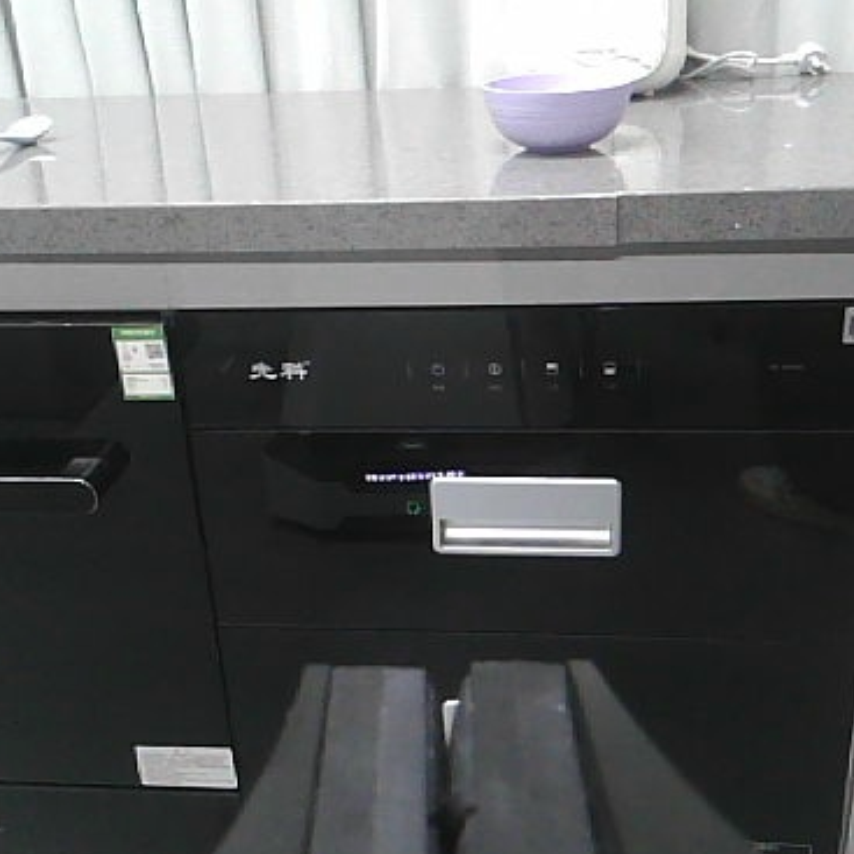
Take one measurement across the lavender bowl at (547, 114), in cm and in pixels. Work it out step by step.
Real size ≈ 11.5 cm
Edges: (489, 114), (622, 114)
Size in pixels = 622 - 489 = 133 px
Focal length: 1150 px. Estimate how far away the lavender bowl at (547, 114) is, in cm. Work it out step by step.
Depth = focal length × real size / size in pixels = 1150 × 11.5 / 133 = 99.4 cm
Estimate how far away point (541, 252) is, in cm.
90.5
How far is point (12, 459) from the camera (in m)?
1.024
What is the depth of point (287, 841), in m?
0.083
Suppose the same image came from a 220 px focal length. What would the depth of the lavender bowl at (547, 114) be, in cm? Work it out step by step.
Depth = focal length × real size / size in pixels = 220 × 11.5 / 133 = 19.0 cm
